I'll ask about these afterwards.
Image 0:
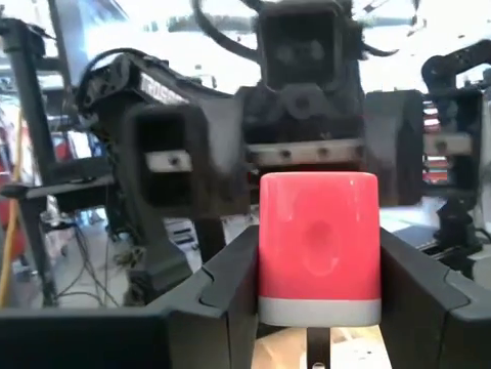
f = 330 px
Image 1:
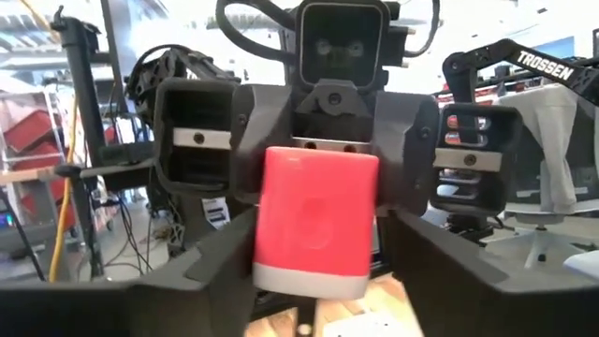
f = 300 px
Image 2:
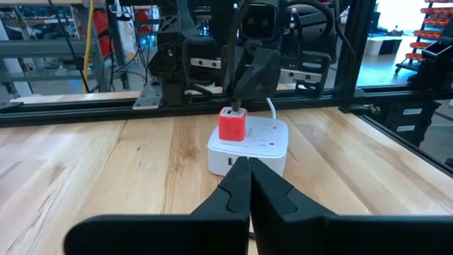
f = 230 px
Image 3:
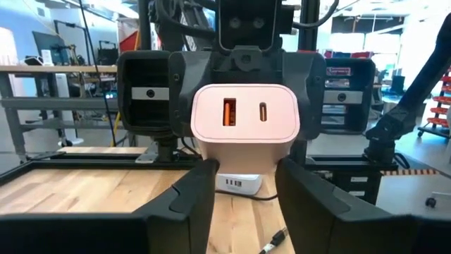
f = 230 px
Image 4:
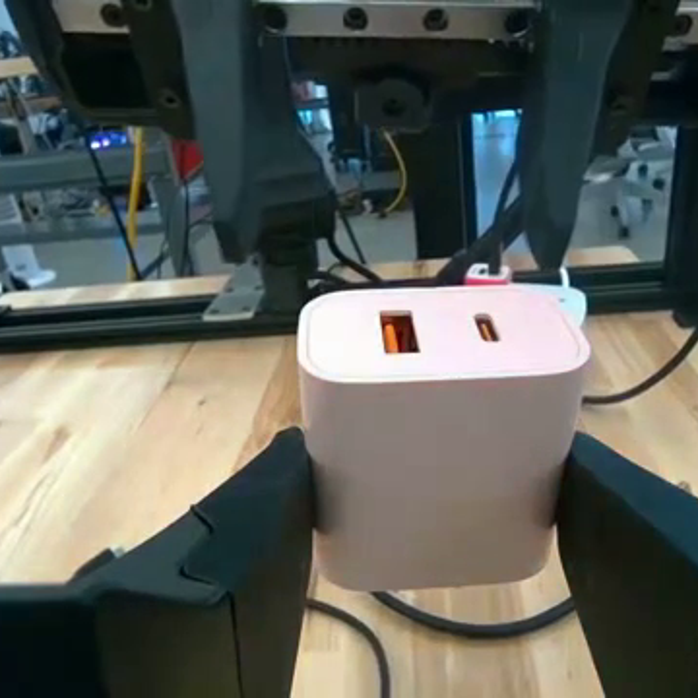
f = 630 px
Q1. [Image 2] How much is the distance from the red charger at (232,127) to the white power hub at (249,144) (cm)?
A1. 3.0 centimetres

